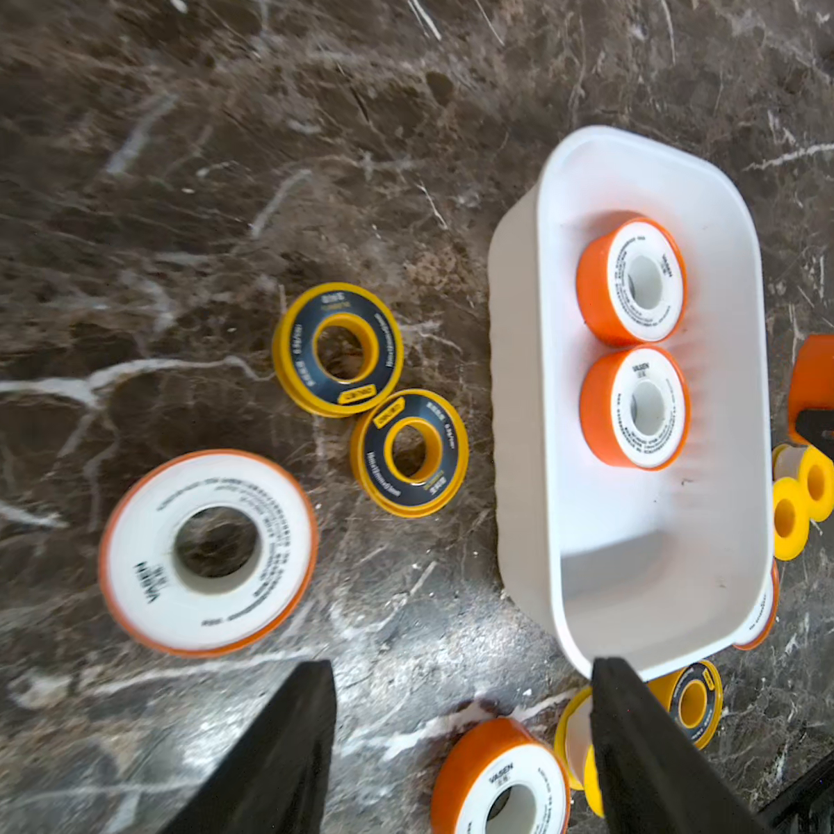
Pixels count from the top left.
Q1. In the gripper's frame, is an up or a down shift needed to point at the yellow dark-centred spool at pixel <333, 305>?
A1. It's up.

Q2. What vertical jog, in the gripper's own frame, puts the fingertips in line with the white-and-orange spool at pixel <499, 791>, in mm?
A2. Go 172mm down.

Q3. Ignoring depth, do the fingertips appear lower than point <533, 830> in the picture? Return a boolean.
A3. False.

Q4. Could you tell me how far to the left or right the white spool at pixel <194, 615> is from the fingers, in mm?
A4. Probably 97mm to the left.

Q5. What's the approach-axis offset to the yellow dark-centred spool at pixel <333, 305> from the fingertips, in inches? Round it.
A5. Looks like 6in.

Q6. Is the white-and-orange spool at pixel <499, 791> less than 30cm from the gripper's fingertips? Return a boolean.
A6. True

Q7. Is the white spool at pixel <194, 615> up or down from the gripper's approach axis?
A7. Move down.

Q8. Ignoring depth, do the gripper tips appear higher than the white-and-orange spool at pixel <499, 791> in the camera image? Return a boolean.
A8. True.

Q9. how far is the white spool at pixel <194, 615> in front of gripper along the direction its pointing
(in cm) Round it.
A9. I'd say 6cm.

